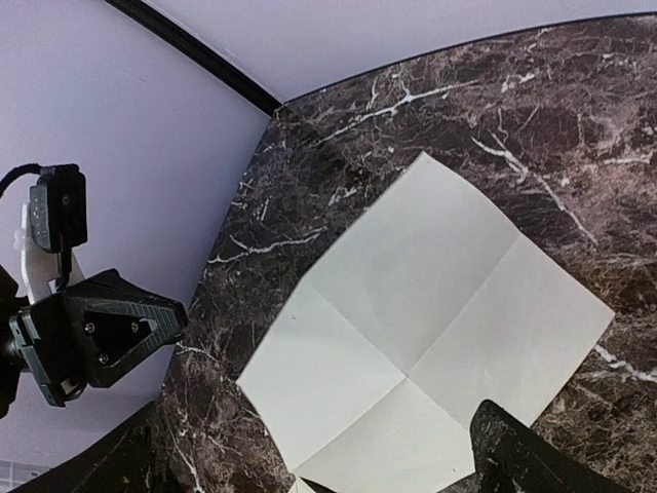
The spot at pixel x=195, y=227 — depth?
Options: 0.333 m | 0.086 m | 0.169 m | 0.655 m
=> 0.655 m
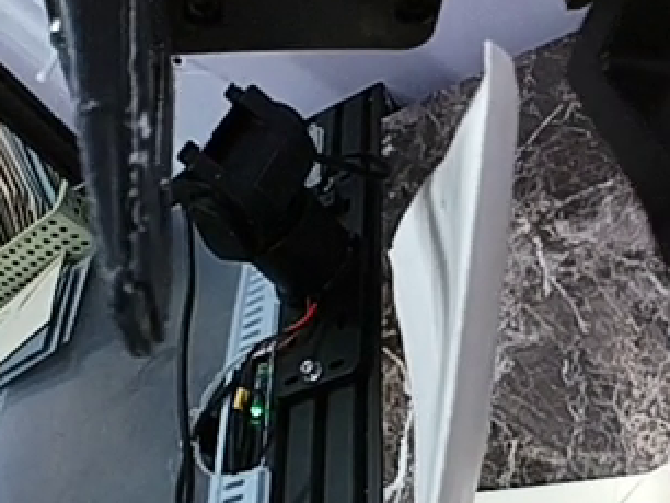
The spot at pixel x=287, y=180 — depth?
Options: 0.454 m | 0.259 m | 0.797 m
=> 0.454 m
